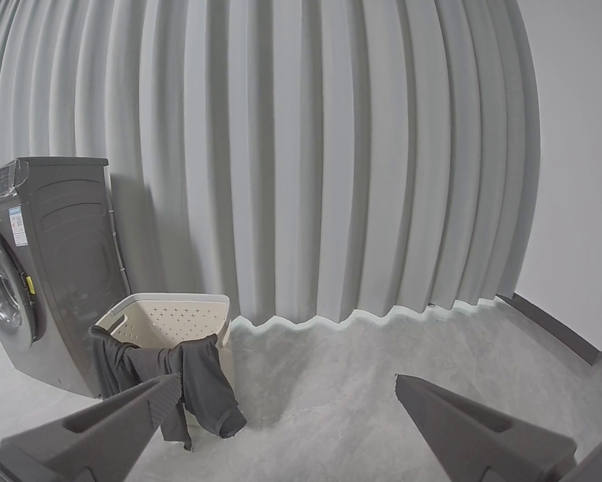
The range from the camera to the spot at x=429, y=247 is 110 cm.
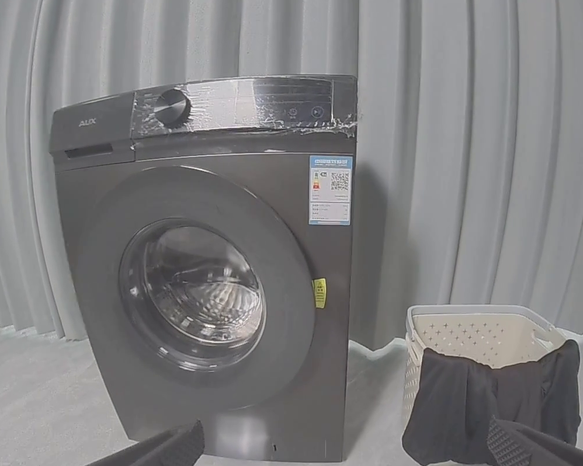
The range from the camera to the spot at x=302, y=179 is 49 cm.
